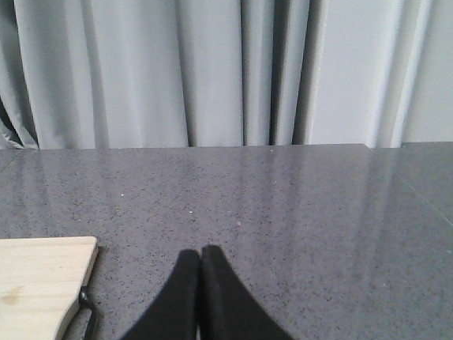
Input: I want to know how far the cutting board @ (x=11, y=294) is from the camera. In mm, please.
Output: 381 mm
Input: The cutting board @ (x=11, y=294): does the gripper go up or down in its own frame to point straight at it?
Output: Down
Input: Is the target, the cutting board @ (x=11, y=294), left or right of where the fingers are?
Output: Left
